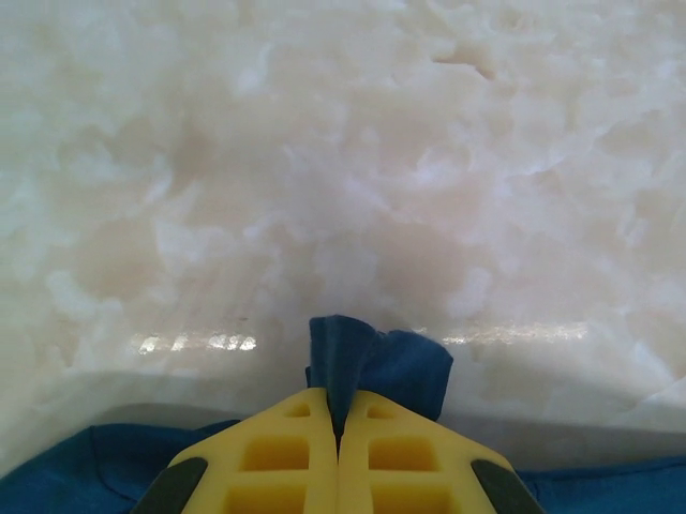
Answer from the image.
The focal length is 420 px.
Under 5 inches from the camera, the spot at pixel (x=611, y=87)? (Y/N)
N.
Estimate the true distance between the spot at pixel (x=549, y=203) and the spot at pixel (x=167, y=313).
7.0 inches.
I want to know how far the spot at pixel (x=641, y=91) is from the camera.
7.6 inches.
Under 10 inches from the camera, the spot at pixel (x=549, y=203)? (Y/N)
Y.
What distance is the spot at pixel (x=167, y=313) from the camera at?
7.2 inches.
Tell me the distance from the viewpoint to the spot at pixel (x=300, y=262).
7.3 inches.
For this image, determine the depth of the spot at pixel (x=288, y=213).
7.3 inches.
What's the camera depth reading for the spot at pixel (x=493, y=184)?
7.5 inches.
